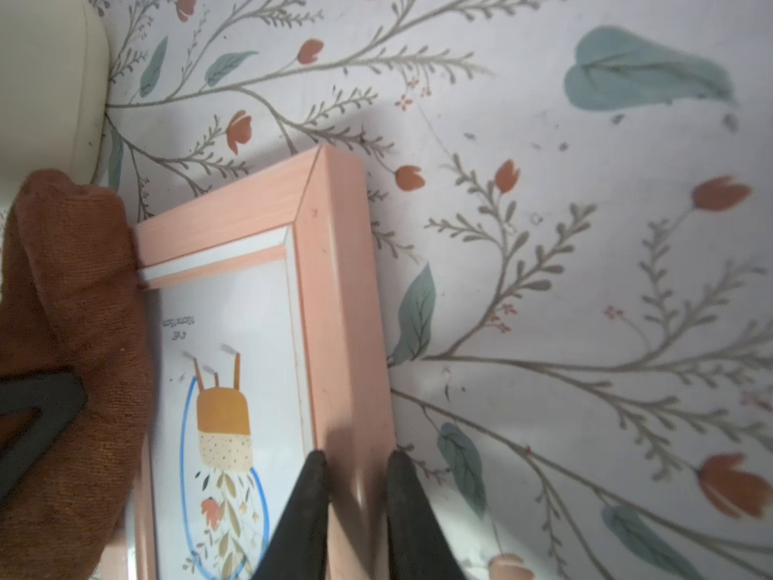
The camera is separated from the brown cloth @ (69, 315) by 14 cm.
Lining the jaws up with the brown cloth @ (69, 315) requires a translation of 11 cm to the left and 1 cm up.
